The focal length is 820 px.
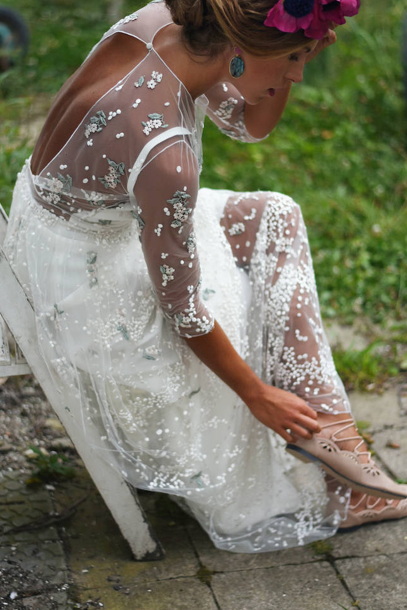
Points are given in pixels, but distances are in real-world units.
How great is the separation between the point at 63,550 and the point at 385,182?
2604 mm

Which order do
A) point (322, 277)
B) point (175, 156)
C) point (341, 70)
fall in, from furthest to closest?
point (341, 70)
point (322, 277)
point (175, 156)

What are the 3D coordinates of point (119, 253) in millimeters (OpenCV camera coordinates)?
(-203, -124, 1978)

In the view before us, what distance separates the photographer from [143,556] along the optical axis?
83.3 inches

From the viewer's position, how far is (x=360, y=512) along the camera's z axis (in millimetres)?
2230

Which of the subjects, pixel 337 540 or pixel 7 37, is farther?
pixel 7 37

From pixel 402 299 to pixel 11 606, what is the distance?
1.99 m

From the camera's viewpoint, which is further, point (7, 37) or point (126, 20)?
point (7, 37)

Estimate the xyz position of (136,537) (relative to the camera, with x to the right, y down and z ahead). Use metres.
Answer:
(-0.17, 0.59, 2.09)

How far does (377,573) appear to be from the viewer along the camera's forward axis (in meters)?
2.11

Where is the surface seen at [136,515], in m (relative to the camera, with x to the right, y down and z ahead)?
(-0.17, 0.52, 2.06)

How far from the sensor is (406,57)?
4352mm

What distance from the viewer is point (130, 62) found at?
1.76 metres

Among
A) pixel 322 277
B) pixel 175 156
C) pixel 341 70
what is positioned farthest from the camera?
pixel 341 70

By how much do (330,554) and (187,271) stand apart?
0.89 meters

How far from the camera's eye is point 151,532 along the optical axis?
210 centimetres

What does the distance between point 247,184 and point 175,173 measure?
2.43m

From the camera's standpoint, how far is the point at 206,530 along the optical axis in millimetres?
2177

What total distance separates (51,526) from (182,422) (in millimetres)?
503

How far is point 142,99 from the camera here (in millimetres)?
1712

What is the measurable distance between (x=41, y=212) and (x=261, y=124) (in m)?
0.63

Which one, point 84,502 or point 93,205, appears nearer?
point 93,205

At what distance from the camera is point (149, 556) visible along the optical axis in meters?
2.12
